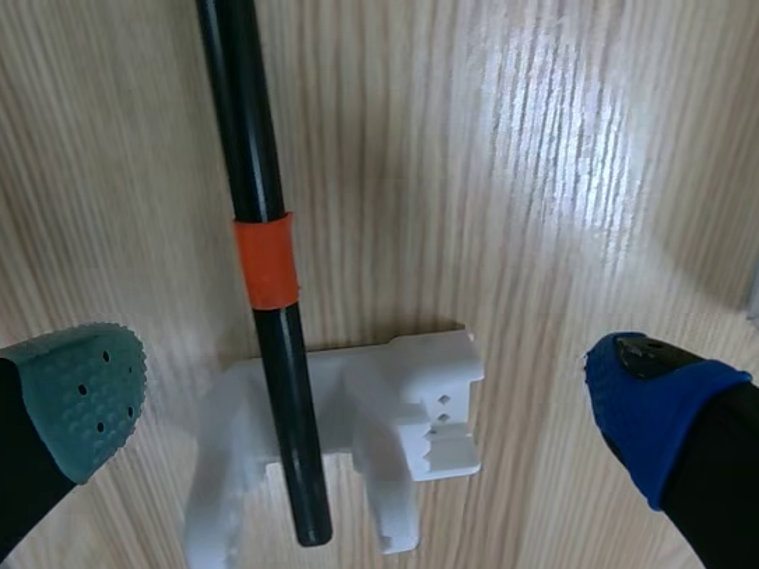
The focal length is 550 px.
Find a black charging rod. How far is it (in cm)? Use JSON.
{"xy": [262, 182], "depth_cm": 11.7}
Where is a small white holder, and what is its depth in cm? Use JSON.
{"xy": [413, 406], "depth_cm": 16.1}
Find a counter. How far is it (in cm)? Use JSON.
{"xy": [575, 168], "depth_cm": 15.7}
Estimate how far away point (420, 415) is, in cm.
16.1
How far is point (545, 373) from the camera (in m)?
0.198
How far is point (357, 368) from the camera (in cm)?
16.9
